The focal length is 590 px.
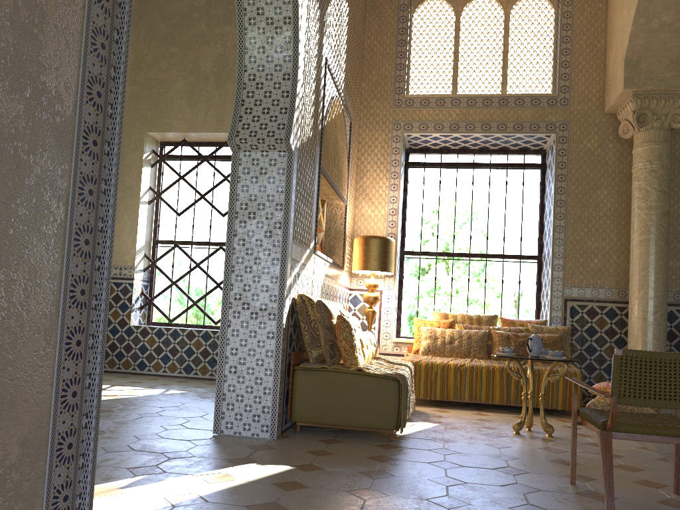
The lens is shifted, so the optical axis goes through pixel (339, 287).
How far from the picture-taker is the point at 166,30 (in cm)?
1224

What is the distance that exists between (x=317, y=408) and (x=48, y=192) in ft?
14.8

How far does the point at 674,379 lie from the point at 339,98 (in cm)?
645

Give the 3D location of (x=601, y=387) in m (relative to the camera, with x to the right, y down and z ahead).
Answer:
(3.73, 1.42, 8.40)

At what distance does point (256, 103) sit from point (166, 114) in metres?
6.45

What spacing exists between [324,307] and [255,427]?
61.1 inches

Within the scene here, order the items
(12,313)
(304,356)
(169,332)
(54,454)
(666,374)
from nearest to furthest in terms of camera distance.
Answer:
(12,313) → (54,454) → (666,374) → (304,356) → (169,332)

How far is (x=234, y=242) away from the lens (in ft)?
21.1

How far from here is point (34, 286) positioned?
242 cm

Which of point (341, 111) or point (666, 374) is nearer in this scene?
point (666, 374)

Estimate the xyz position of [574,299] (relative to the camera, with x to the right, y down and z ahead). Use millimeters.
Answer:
(4218, 204, 10595)

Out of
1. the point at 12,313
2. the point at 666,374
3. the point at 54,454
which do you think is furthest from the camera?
the point at 666,374

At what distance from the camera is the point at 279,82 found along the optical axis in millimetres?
6454

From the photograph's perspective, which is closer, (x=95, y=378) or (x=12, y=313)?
(x=12, y=313)

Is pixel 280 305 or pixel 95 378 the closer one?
pixel 95 378

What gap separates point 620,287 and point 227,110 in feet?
27.0

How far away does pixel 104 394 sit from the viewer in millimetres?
8796

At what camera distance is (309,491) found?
443cm

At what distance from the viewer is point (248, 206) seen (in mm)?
6433

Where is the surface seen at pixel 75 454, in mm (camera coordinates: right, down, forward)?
(-1238, 780, 2750)

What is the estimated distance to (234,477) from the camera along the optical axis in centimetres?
469

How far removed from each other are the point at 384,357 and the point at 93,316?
6.49m

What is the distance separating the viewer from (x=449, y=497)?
4.47 m
